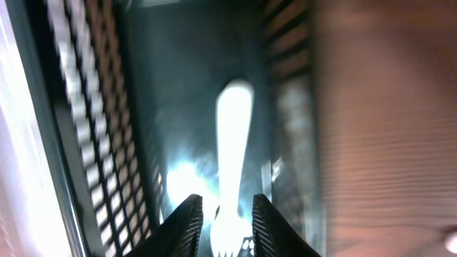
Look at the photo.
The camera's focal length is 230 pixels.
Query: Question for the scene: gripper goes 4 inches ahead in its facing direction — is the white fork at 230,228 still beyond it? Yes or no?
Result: no
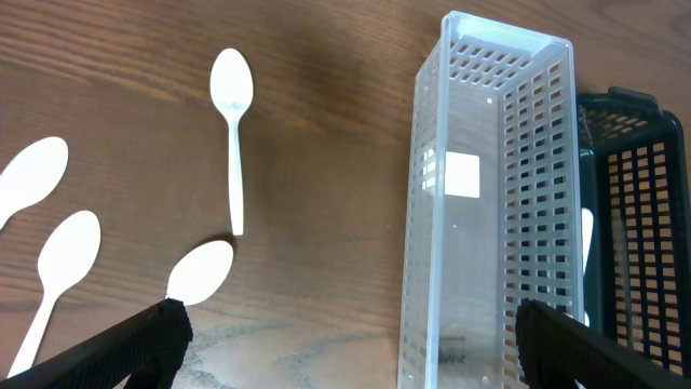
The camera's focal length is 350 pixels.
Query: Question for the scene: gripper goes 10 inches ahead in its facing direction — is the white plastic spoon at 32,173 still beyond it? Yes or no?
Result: no
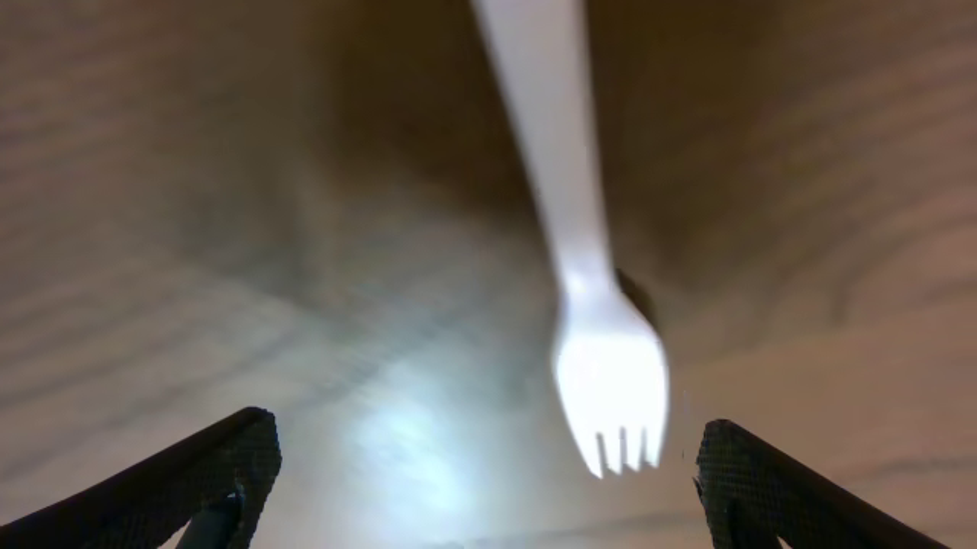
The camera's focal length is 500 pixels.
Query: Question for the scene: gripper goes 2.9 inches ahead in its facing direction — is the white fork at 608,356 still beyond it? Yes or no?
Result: no
